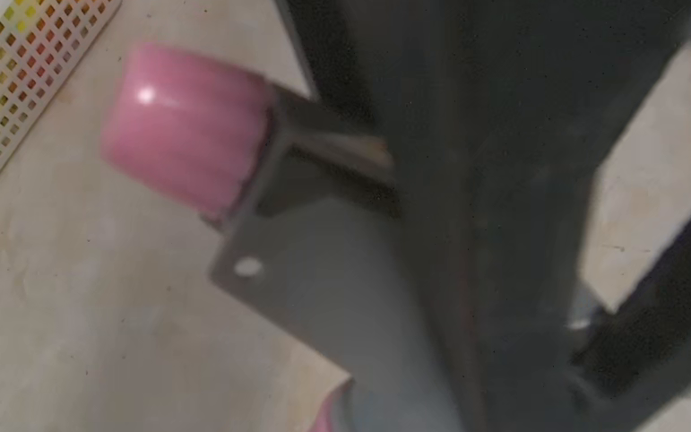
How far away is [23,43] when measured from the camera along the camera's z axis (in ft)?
1.167

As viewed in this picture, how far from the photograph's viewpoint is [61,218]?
36.2 centimetres

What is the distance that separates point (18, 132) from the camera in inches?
15.34

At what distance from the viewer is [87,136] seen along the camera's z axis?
15.07 inches

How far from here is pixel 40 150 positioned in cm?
38.7

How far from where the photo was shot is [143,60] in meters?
0.049

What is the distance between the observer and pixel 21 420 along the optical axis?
314 millimetres

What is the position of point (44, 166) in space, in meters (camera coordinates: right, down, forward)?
(-0.207, -0.033, 0.381)

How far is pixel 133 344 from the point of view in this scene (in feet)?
1.053

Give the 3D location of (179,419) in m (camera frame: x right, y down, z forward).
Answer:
(-0.086, 0.101, 0.302)

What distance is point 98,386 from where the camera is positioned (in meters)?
0.315
